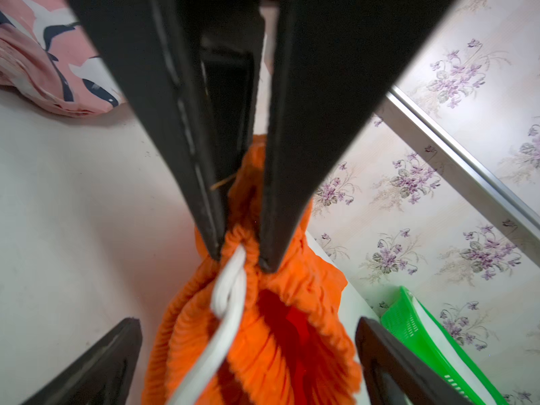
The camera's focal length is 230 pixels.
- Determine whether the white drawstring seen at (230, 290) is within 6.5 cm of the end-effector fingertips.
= Yes
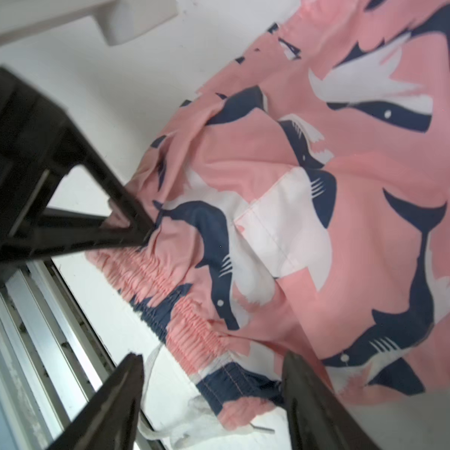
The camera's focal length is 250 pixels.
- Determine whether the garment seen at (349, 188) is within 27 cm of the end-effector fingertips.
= Yes
